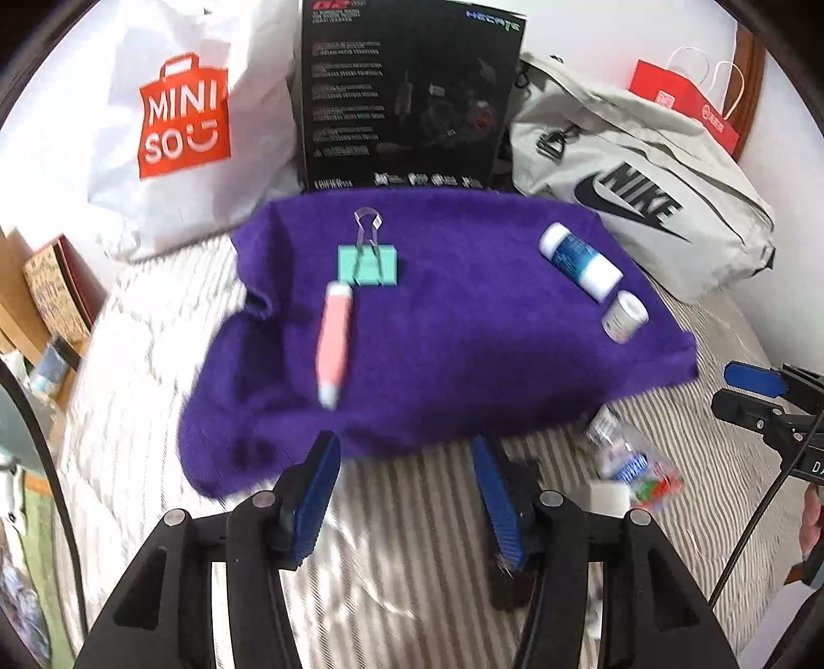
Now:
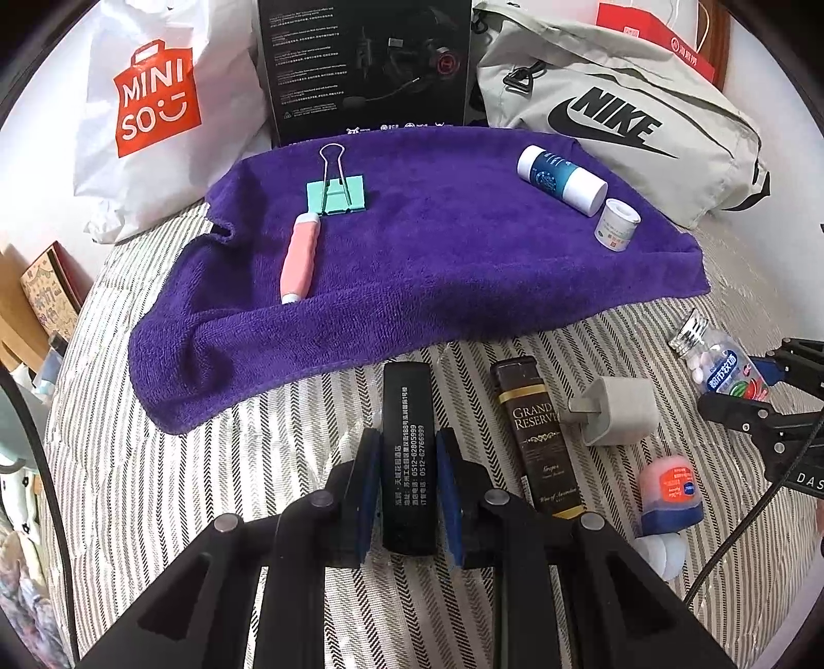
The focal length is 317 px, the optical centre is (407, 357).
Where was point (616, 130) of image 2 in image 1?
[637, 209]
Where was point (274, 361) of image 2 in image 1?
hidden
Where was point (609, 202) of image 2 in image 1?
[621, 296]
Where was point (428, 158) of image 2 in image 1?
[456, 224]
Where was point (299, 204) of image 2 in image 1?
[329, 268]
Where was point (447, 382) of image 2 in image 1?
[464, 476]
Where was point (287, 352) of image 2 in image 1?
hidden
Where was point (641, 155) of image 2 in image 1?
[657, 236]
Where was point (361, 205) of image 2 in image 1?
[392, 279]
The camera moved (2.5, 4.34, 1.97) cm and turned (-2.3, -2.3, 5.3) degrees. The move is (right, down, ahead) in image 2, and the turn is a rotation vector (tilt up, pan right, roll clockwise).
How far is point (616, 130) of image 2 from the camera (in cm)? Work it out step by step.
Same point in image 1: (637, 209)
Lens distortion: too large to triangulate
Estimated depth ≈ 20.7 cm
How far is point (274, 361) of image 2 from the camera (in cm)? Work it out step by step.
Same point in image 1: hidden, so can't triangulate
Estimated depth ≈ 13.1 cm
